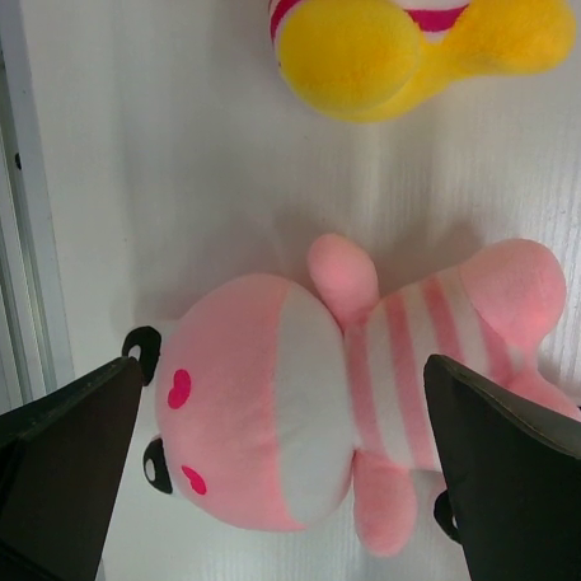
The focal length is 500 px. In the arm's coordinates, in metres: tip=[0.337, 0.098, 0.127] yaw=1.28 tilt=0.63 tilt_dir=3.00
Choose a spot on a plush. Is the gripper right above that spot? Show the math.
Plush: at (362, 60)
Spot straight below the gripper: (297, 319)
Offset right in the picture ≈ 0.022 m
Offset up in the picture ≈ 0.089 m
Picture right, in the arm's axes = (cos(yaw), sin(yaw)) = (cos(1.28), sin(1.28)) = (0.287, 0.958)
Picture up, in the arm's axes = (-sin(yaw), cos(yaw)) = (-0.958, 0.287)
Move = offset right × picture right + offset up × picture up = 0.022 × (0.287, 0.958) + 0.089 × (-0.958, 0.287) = (-0.079, 0.047) m
Target = tip + move = (0.337, 0.098) + (-0.079, 0.047) = (0.258, 0.145) m
Distance to move = √((-0.079)² + 0.047²) = 0.092 m
Lined up (within 0.02 m)? 0.092 ≥ 0.02, so no
